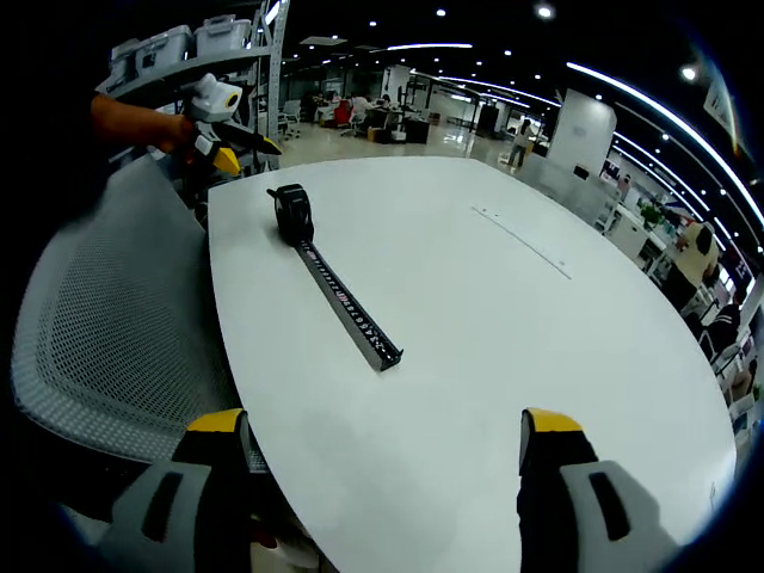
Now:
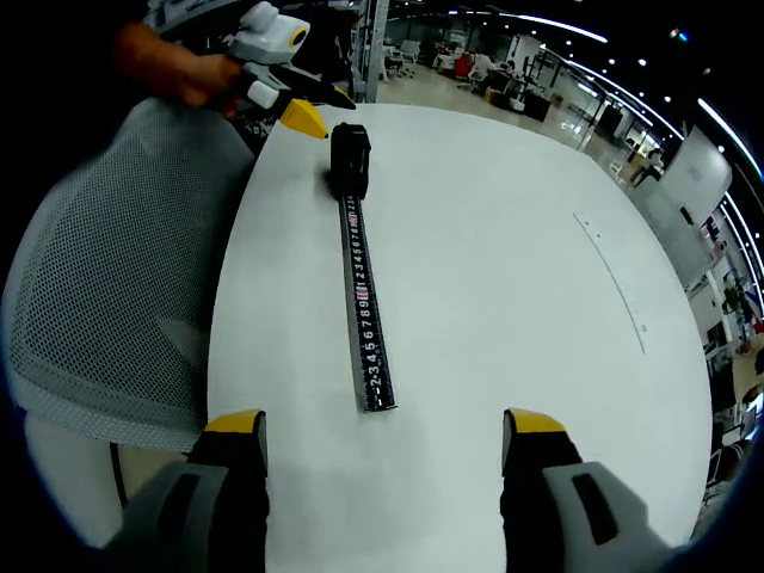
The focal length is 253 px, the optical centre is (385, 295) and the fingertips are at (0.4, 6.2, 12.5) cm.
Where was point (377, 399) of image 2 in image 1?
[386, 357]
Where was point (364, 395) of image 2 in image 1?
[376, 358]
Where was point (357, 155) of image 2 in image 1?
[302, 208]
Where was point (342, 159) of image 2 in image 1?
[287, 215]
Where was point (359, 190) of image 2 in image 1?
[308, 235]
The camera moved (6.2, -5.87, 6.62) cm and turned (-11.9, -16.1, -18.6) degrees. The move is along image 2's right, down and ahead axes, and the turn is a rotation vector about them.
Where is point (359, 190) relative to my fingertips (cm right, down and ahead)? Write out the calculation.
Same point in image 1: (308, 235)
Lens distortion: small
Without the rotation = (308, 235) rotated by (11.9, 16.1, 18.6) degrees = (410, 168)
Shift in x = 410 - 359 = 51 px
Pixels from centre = 410 - 385 = 25 px
Depth = (focal length · move right - pixels from centre · move ahead) / shift = (253 · 6.2 - 25 · 6.62) / 51 = (1568.6 - 165.5) / 51 = 1403.1 / 51 = 27.5 cm
Right of the camera ≈ -3.0 cm
Down from the camera ≈ -12.2 cm
Offset = (right, down, depth) - fingertips = (-3.0, -12.2, 27.5) - (0.4, 6.2, 12.5) = (-3.4, -18.4, 15.0) cm
Between the fingers? no
